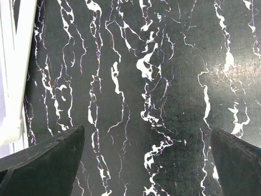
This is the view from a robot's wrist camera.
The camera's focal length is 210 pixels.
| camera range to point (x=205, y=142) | 305mm |
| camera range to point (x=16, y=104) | 425mm |
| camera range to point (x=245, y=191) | 90mm |
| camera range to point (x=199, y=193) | 310mm |
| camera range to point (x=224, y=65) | 293mm |
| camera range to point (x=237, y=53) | 287mm |
